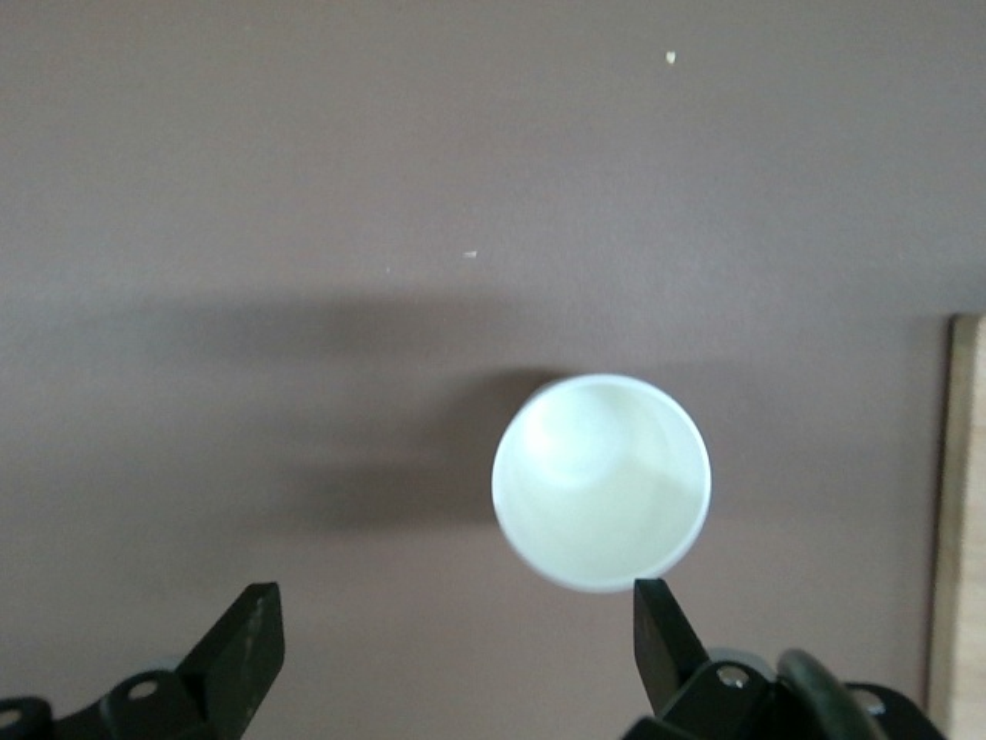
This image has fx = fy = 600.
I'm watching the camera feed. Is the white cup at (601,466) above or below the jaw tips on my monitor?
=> above
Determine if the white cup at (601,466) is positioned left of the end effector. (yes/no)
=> no
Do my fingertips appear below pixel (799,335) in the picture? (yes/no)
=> yes
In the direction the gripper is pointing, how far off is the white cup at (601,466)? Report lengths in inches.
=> 4.6 inches
